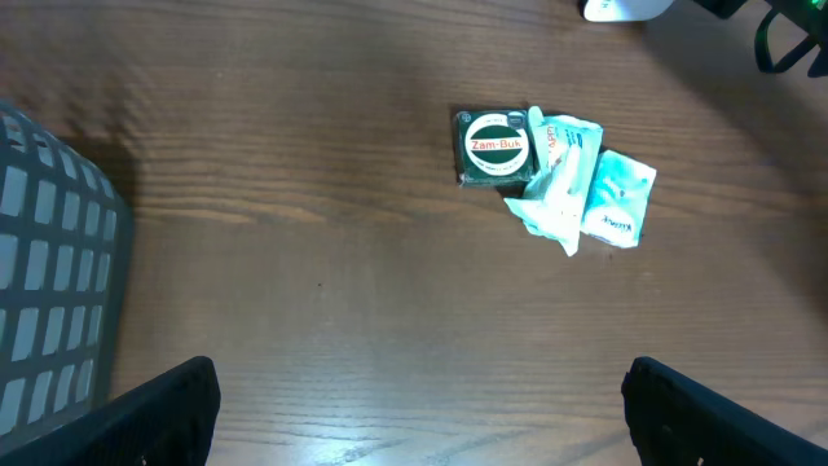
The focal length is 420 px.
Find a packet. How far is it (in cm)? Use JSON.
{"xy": [625, 176], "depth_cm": 36.4}
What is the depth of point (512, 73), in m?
0.403
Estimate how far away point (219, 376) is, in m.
0.334
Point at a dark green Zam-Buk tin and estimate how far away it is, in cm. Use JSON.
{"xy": [496, 161], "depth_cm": 36.0}
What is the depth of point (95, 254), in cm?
28.2
